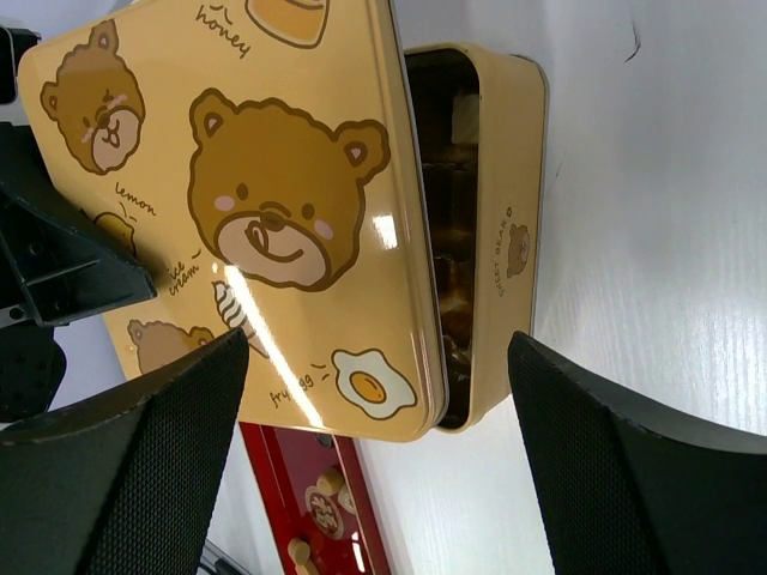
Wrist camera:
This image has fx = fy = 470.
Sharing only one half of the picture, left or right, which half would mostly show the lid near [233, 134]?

left

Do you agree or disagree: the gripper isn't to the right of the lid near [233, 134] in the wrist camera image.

disagree

